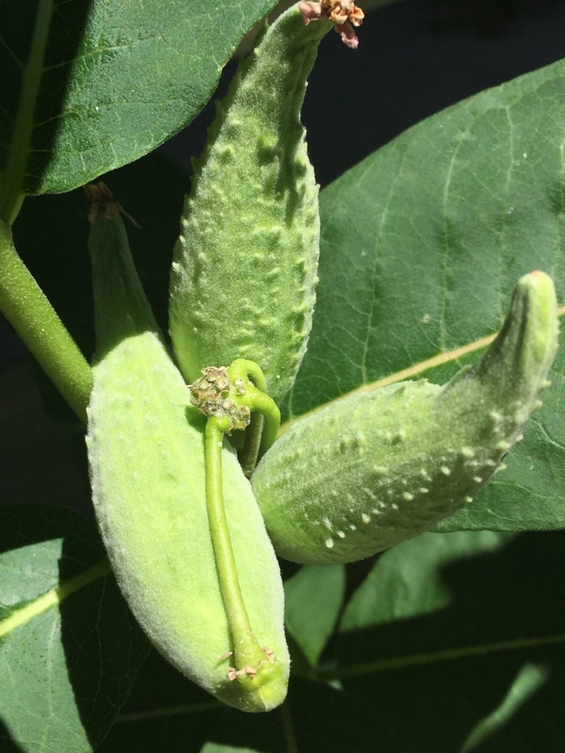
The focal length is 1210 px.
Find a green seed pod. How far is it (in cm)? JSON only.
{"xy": [174, 498], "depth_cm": 21.0}
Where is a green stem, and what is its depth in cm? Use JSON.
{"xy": [226, 551], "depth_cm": 20.4}
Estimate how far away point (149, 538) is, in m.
0.207
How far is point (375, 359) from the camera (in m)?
0.271
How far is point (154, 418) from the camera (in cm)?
21.7
